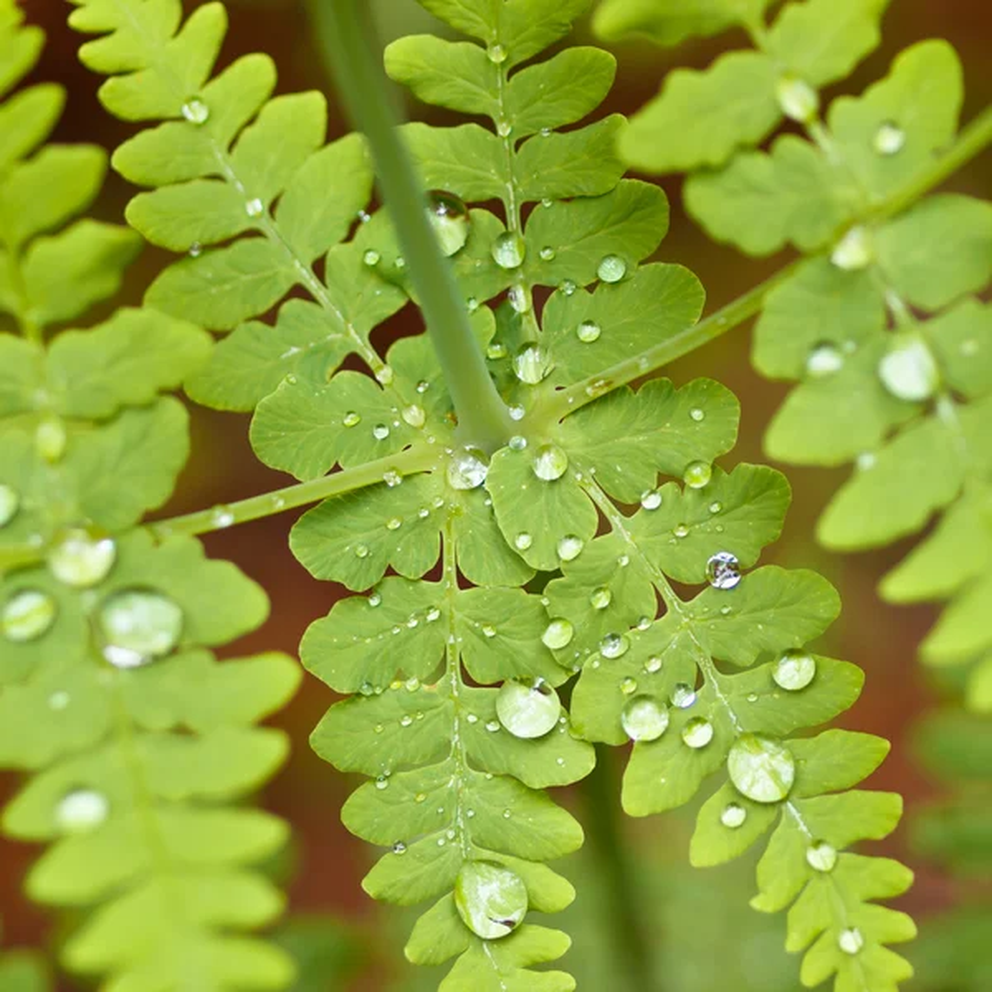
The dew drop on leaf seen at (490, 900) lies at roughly ten centimetres from the camera.
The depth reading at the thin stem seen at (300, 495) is ten centimetres.
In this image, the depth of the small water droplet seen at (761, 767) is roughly ten centimetres.
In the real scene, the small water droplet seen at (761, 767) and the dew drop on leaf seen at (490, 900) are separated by two centimetres, point to point.
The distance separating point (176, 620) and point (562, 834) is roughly three centimetres.
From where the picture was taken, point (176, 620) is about nine centimetres away.
